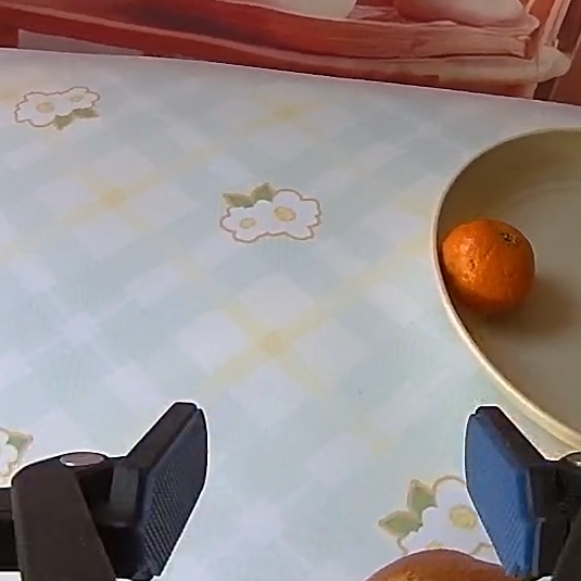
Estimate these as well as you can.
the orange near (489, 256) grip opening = 37 millimeters
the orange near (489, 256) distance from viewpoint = 312 millimeters
